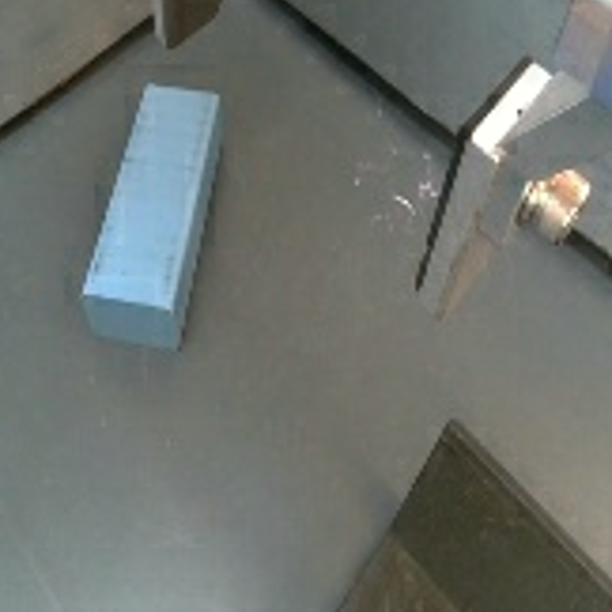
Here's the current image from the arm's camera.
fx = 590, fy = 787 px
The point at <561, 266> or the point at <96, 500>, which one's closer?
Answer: The point at <96, 500>.
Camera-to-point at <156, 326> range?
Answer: 250 millimeters.
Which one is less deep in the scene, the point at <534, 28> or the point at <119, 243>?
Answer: The point at <119, 243>.
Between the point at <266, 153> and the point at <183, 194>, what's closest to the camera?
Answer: The point at <183, 194>.
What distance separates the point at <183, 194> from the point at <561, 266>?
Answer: 184 millimeters.
